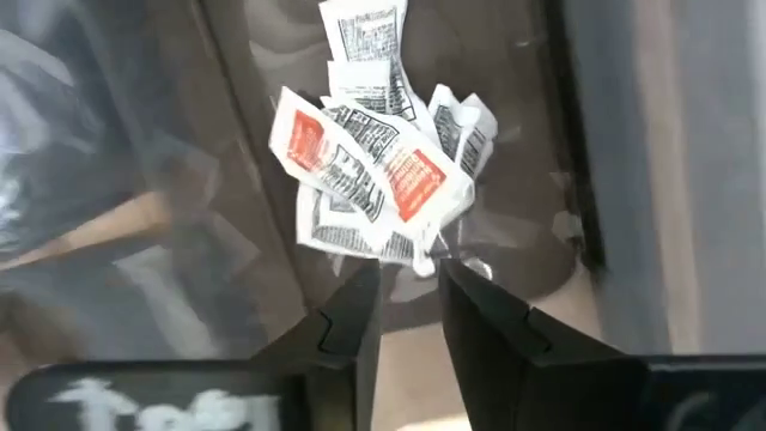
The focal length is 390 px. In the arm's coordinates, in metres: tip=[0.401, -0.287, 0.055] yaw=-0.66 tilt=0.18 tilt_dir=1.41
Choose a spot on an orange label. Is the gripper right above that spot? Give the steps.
Orange label: at (415, 177)
Spot straight below the gripper: (417, 244)
Error right in the picture ≈ -0.001 m
Error up in the picture ≈ 0.024 m
Picture right, in the arm's axes = (cos(yaw), sin(yaw)) = (cos(-0.66), sin(-0.66)) = (0.790, -0.613)
Picture up, in the arm's axes = (-sin(yaw), cos(yaw)) = (0.613, 0.790)
Move = error right * picture right + error up * picture up = -0.001 * (0.790, -0.613) + 0.024 * (0.613, 0.790) = (0.014, 0.020) m
Target = tip + move = (0.401, -0.287) + (0.014, 0.020) = (0.415, -0.267) m
Distance to move = sqrt(0.014^2 + 0.020^2) = 0.024 m
Lined up (within 0.02 m)? 0.024 >= 0.02, so no
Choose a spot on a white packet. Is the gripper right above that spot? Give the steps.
White packet: at (317, 151)
Spot straight below the gripper: (417, 244)
Error right in the picture ≈ -0.036 m
Error up in the picture ≈ 0.034 m
Picture right, in the arm's axes = (cos(yaw), sin(yaw)) = (cos(-0.66), sin(-0.66)) = (0.790, -0.613)
Picture up, in the arm's axes = (-sin(yaw), cos(yaw)) = (0.613, 0.790)
Move = error right * picture right + error up * picture up = -0.036 * (0.790, -0.613) + 0.034 * (0.613, 0.790) = (-0.008, 0.049) m
Target = tip + move = (0.401, -0.287) + (-0.008, 0.049) = (0.393, -0.238) m
Distance to move = sqrt((-0.008)^2 + 0.049^2) = 0.050 m
Lined up (within 0.02 m)? 0.050 >= 0.02, so no
